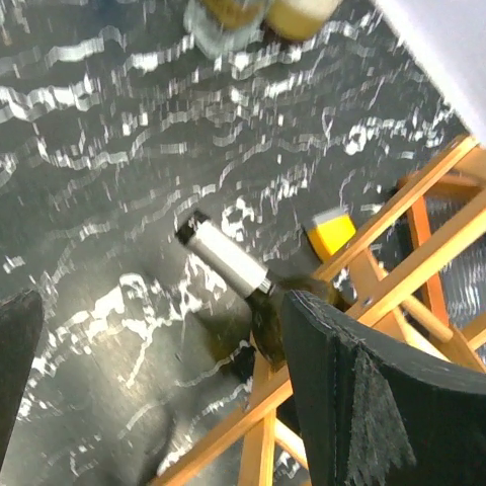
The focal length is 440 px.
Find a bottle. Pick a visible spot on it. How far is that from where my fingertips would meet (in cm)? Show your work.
Where the fingertips would meet: pixel (161, 299), depth: about 14.9 cm
Bottle: pixel (233, 29), depth: about 43.7 cm
Forward = object depth - fingertip depth = 43.7 - 14.9 = 28.8 cm
Right of the fingertips: about 5.6 cm
Down from the fingertips: about -23.5 cm
Distance = sqrt(forward^2 + right^2 + down^2) = sqrt(28.8^2 + 5.6^2 + (-23.5)^2) = 37.6 cm
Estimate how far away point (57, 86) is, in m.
0.411
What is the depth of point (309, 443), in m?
0.120
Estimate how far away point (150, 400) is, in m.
0.354
